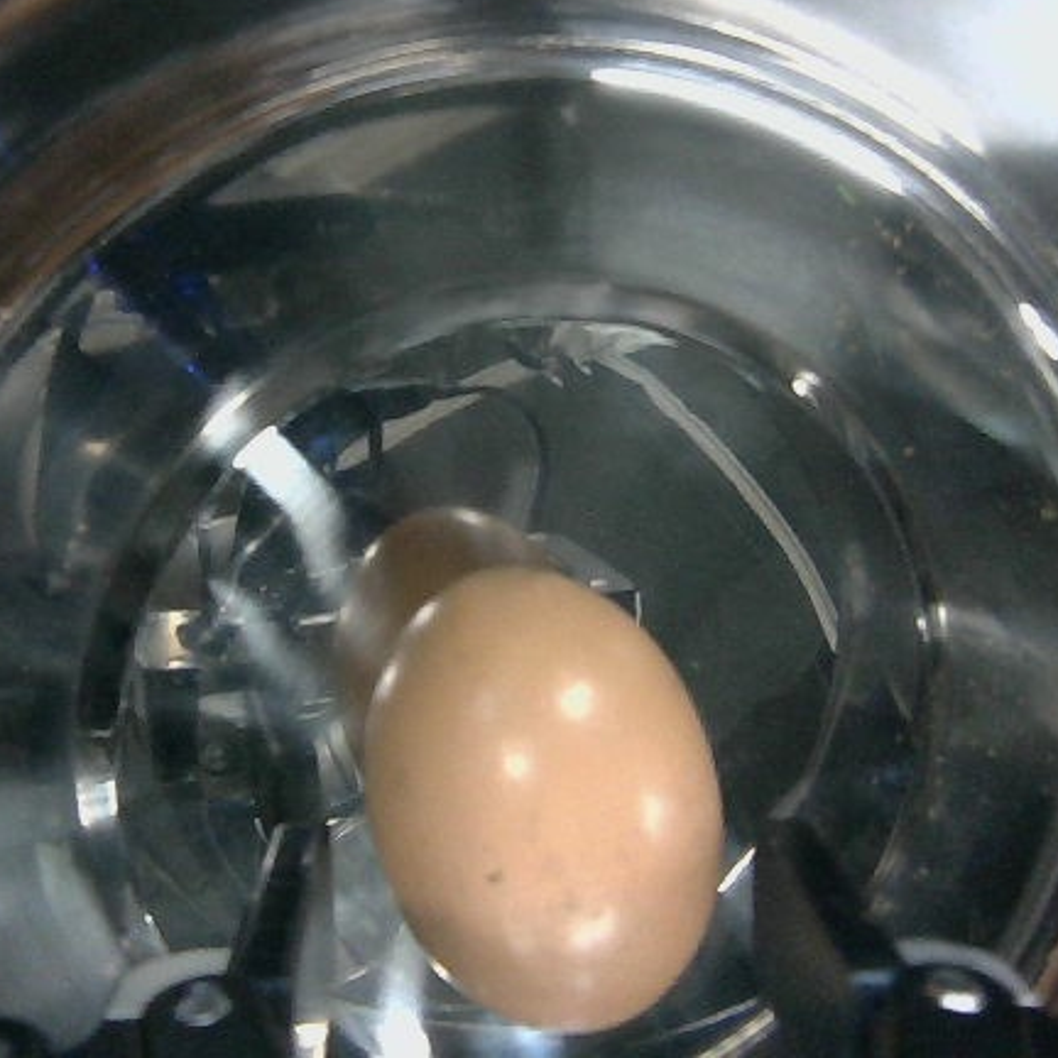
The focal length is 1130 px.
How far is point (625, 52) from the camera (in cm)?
22.0
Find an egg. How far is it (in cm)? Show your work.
Position in the image: (544, 794)
Edge pixels: (382, 863), (703, 735)
Size in pixels = √((703 - 382)² + (863 - 735)²) = 346 px
Physical size ≈ 4.4 cm
Depth = focal length · physical size / size in pixels = 1130 · 4.4 / 346 = 14.4 cm
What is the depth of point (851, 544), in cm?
23.2
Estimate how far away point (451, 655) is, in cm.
14.3
